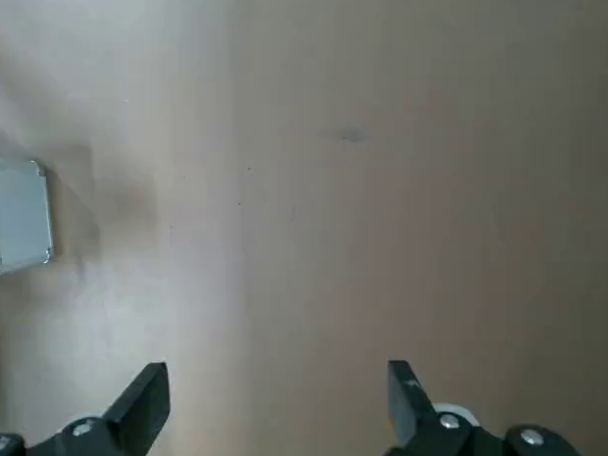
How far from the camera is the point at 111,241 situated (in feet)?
2.00

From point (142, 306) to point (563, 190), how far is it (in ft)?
2.23

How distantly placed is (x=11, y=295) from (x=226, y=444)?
44.1cm

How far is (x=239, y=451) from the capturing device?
64.3cm

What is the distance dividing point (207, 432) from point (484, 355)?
0.48m

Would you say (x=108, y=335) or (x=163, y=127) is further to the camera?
(x=108, y=335)

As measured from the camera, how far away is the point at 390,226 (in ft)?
1.91

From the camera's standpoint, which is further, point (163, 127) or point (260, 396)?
point (260, 396)

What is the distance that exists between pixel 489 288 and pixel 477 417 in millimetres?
216

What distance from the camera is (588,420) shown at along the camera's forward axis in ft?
1.98

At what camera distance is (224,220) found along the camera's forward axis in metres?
0.59

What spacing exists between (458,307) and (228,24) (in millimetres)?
554

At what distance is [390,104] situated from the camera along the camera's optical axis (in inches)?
22.04

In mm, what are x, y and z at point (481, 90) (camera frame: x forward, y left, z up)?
(551, -259, 200)

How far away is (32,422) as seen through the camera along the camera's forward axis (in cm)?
65.5

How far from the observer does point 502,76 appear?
0.55 metres

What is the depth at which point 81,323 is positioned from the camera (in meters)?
0.63

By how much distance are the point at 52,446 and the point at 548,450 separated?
11.9cm

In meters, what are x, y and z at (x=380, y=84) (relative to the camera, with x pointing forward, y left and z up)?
(0.557, -0.113, 0.210)

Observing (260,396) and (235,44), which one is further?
(260,396)

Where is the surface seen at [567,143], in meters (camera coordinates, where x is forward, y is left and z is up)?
(0.555, -0.386, 0.124)
